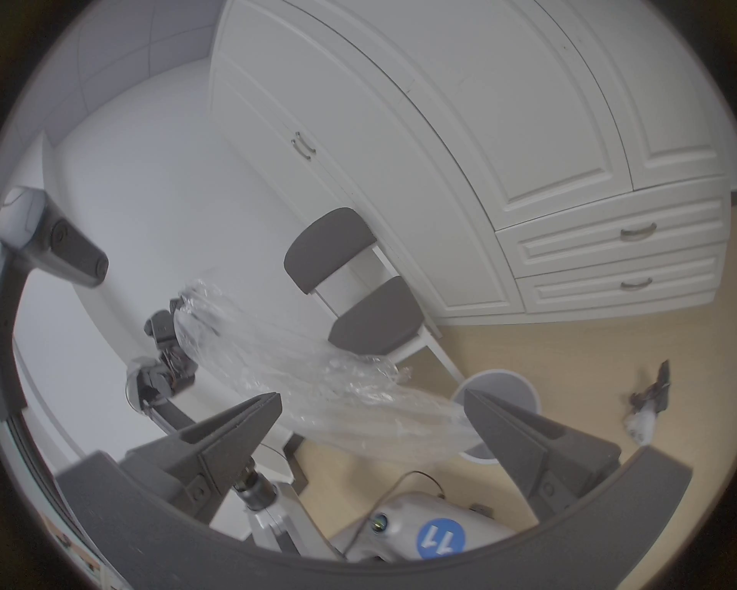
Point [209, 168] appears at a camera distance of 79.3 centimetres.
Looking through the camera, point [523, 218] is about 42.7 centimetres away.
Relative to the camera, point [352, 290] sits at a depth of 125.8 centimetres.
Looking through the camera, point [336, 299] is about 127.0 centimetres away.
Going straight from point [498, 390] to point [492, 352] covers 29.7 centimetres.
